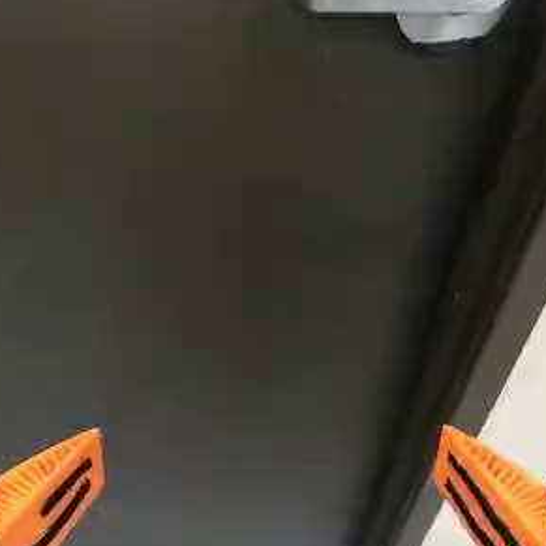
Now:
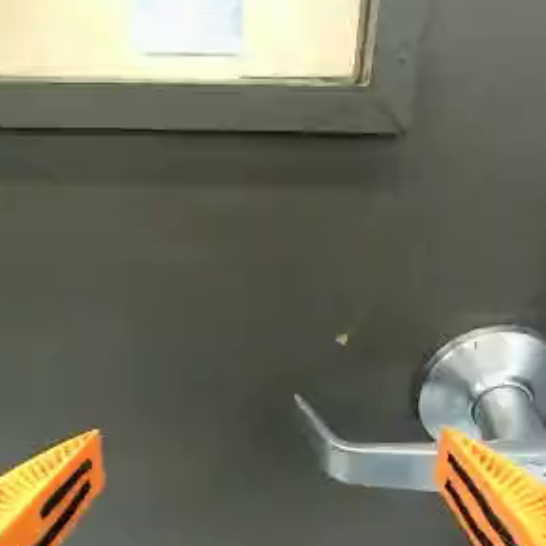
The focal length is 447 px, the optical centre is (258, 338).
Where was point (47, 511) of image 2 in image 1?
on the gripper
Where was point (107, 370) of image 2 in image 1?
out of view
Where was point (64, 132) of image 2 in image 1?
out of view
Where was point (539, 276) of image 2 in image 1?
out of view
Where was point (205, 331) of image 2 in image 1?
out of view
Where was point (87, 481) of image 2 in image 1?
on the gripper
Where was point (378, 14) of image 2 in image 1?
out of view
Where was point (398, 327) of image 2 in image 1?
out of view
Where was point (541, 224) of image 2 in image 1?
out of view
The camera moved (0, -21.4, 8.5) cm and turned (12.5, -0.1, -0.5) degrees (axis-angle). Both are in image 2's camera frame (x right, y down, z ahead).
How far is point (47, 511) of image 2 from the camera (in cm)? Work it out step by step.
Match in image 1: it moves with the camera, so can't triangulate
Depth by eye ≈ 14.5 cm
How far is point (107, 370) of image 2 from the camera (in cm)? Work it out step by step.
Match in image 1: out of view, so can't triangulate
Depth by eye ≈ 28.0 cm
